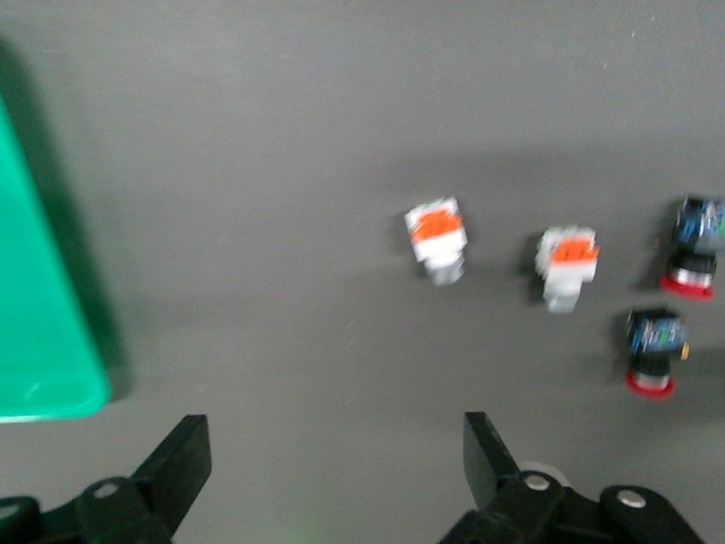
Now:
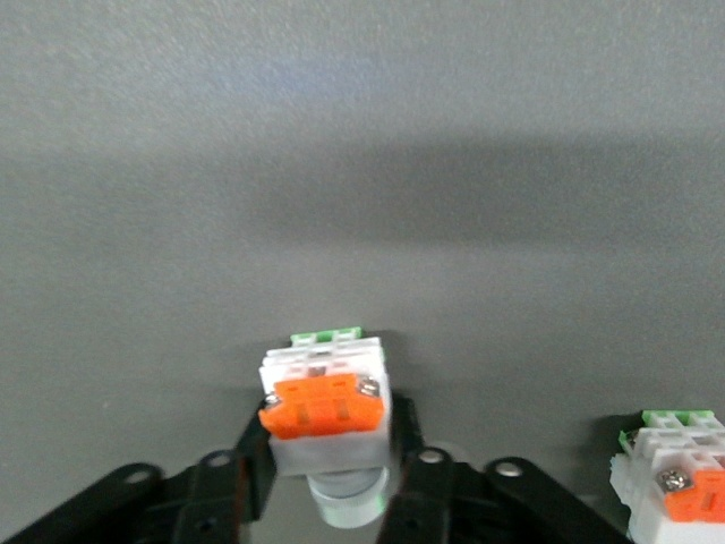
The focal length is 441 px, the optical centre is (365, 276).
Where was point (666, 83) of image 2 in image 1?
[539, 91]
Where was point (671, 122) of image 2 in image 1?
[543, 105]
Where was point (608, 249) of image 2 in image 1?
[525, 157]
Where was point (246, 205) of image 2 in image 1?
[378, 149]
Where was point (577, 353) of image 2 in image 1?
[517, 204]
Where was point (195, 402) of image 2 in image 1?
[350, 243]
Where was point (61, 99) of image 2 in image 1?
[307, 111]
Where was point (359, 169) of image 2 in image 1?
[424, 131]
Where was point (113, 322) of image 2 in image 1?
[317, 206]
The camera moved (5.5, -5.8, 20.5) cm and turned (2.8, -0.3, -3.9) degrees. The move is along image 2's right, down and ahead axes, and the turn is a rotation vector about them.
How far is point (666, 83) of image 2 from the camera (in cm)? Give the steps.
Match in image 1: (539, 91)
Lens distortion: small
Without the rotation = (539, 91) rotated by (-2.8, 0.3, 3.9) degrees = (550, 128)
Shift in x = 550 - 666 = -116 px
Pixels from centre = 550 - 365 = 185 px
Depth = (focal length * move right - pixels from centre * move ahead) / shift = (441 * 5.5 - 185 * 20.5) / (-116) = (2425.5 - 3792.5) / (-116) = -1367 / (-116) = 11.8 cm
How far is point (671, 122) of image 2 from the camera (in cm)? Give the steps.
Match in image 1: (543, 105)
Lens distortion: small
Without the rotation = (543, 105) rotated by (-2.8, 0.3, 3.9) degrees = (553, 141)
Shift in x = 553 - 671 = -118 px
Pixels from centre = 553 - 365 = 188 px
Depth = (focal length * move right - pixels from centre * move ahead) / shift = (441 * 5.5 - 188 * 20.5) / (-118) = (2425.5 - 3854) / (-118) = -1428.5 / (-118) = 12.1 cm
